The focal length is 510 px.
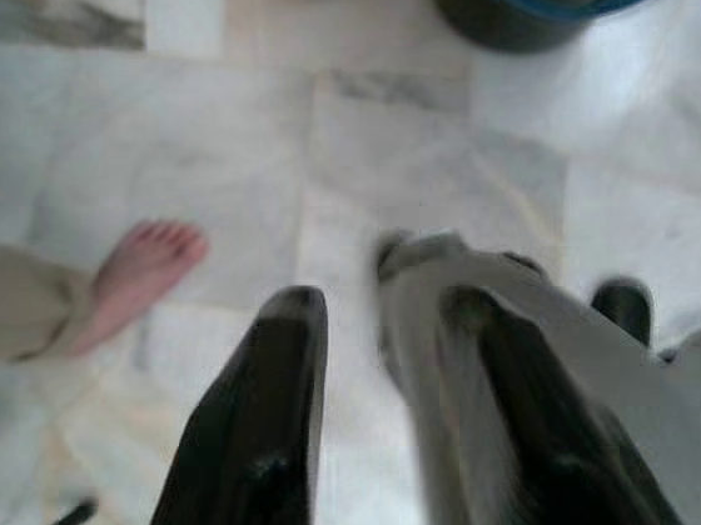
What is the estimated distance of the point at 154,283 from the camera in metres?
0.638

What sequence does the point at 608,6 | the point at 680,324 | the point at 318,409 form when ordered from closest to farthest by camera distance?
the point at 318,409 → the point at 608,6 → the point at 680,324

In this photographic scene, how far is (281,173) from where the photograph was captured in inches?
25.77

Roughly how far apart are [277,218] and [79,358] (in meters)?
0.329

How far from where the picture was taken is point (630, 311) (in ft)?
1.659

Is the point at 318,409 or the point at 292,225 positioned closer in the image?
the point at 318,409

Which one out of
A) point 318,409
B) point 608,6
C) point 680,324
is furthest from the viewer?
point 680,324

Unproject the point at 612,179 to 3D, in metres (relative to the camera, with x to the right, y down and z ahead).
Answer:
(0.326, -0.104, 0.633)

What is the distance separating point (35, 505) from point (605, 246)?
828mm

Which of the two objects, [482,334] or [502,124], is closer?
[482,334]

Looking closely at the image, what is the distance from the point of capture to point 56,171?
692mm

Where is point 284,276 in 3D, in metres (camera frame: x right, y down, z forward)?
(-0.085, 0.018, 0.652)

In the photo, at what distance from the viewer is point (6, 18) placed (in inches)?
28.75

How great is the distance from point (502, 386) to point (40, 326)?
543mm

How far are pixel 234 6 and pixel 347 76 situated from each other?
178 mm

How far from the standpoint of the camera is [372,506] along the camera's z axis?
63.9 cm

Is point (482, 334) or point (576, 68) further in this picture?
point (576, 68)

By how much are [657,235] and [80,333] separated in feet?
2.278

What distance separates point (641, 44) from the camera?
0.635 metres

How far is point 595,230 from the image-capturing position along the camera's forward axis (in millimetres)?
632

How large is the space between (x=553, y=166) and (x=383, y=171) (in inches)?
8.35

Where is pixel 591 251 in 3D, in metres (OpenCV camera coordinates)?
(0.298, -0.013, 0.632)

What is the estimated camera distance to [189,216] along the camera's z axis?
0.663m
